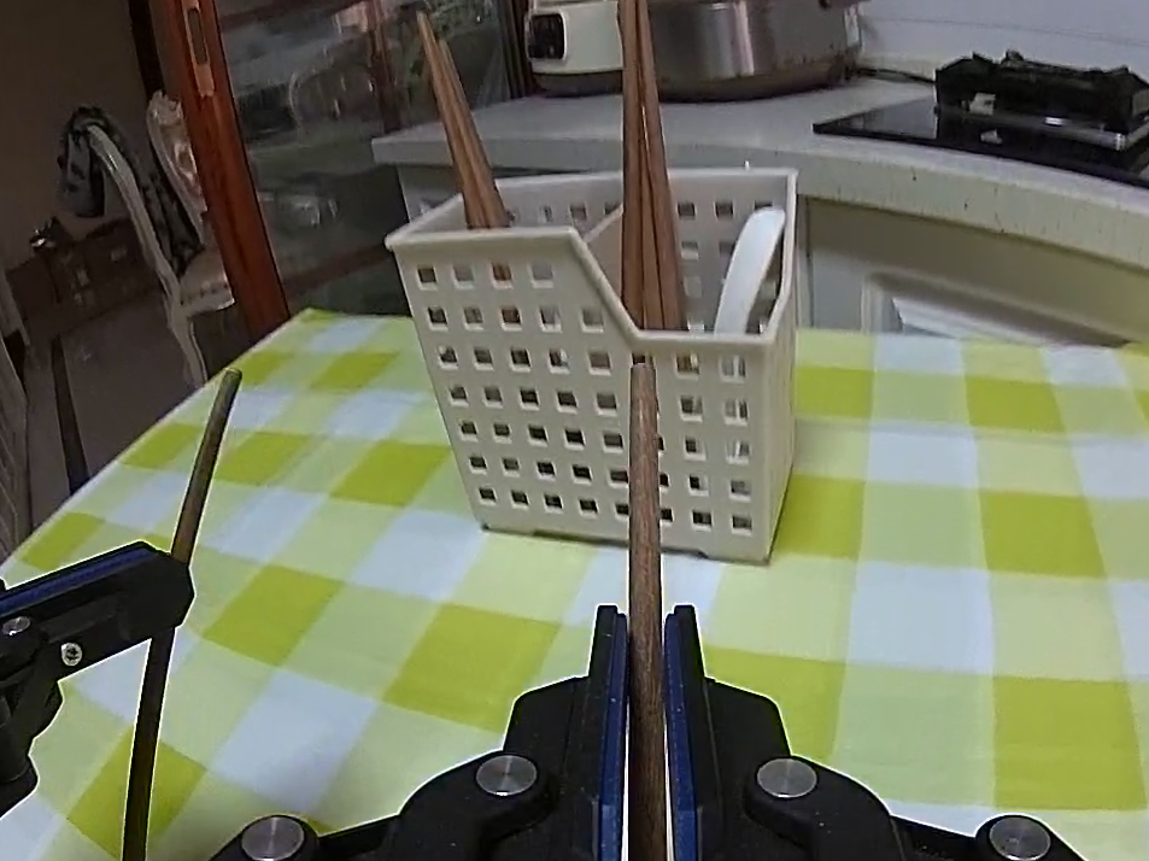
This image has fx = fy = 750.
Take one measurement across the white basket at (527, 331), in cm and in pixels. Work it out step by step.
True size ≈ 16.2 cm
Edges: (591, 175), (591, 539)
Size in the image = 539 - 175 = 364 px
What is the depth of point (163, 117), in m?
2.459
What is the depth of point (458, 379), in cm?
30.1
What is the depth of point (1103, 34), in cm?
76.1
